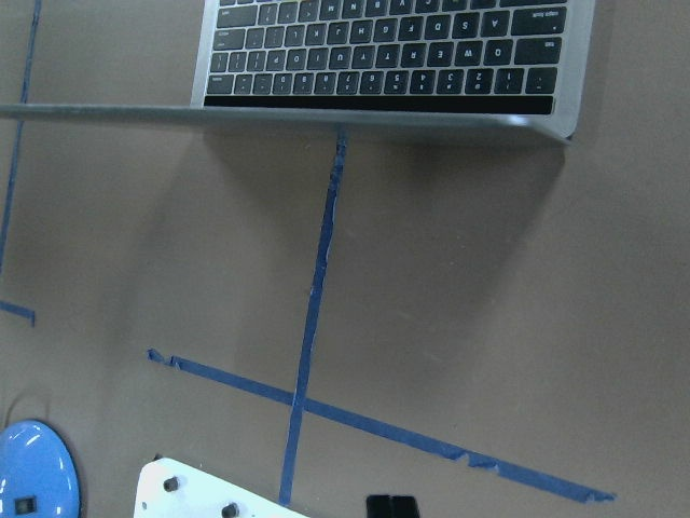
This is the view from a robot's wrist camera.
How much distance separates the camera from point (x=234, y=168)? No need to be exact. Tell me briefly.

Approximately 16 in.

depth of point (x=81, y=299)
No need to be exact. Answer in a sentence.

It's roughly 19 in from the lens.

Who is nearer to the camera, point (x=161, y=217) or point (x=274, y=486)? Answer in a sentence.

Point (x=274, y=486) is in front.

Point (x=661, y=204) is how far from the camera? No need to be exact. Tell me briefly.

Somewhere near 11 in.

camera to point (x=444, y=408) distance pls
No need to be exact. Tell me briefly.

Estimated at 13 in.

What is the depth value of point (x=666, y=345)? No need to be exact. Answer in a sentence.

The depth is 11 in.

